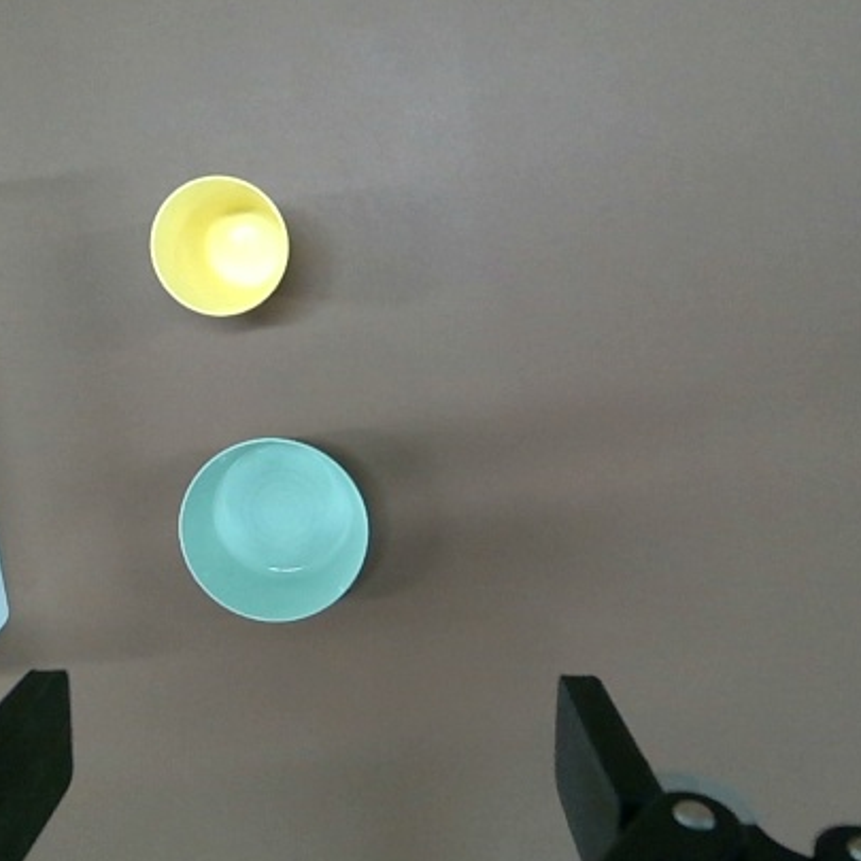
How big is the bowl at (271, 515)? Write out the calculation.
Actual span ≈ 12.2 cm
Edges: (179, 530), (366, 530)
Span in the image = 366 − 179 = 187 px
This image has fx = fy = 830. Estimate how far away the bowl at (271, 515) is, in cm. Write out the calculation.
Depth = focal length × actual span / span in the image = 830 × 12.2 / 187 = 54.1 cm
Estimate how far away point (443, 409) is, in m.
0.549
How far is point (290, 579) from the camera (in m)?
0.561
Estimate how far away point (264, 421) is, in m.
0.554
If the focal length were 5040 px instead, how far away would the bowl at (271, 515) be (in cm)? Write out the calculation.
Depth = focal length × actual span / span in the image = 5040 × 12.2 / 187 = 328.8 cm
